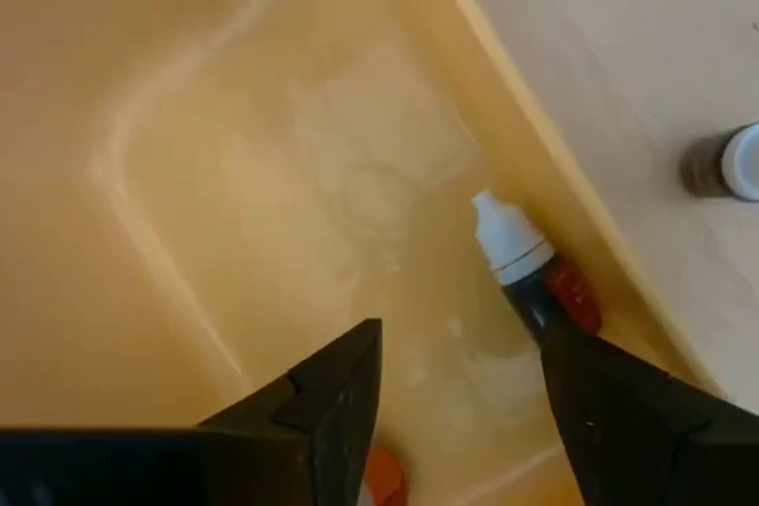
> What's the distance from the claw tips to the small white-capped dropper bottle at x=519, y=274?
That's about 2.3 centimeters.
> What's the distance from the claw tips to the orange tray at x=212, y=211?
That's about 9.5 centimeters.
